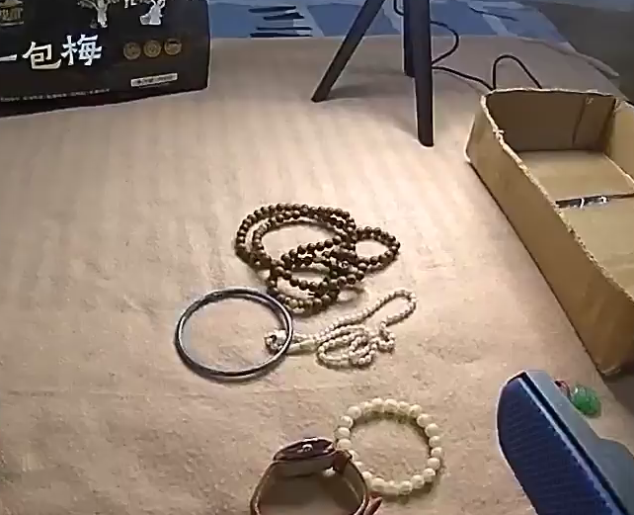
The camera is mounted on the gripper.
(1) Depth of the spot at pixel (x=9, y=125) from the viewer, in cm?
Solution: 50.8
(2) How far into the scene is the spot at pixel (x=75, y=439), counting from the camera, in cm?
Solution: 30.3
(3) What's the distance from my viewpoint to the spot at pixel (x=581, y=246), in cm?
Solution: 36.1
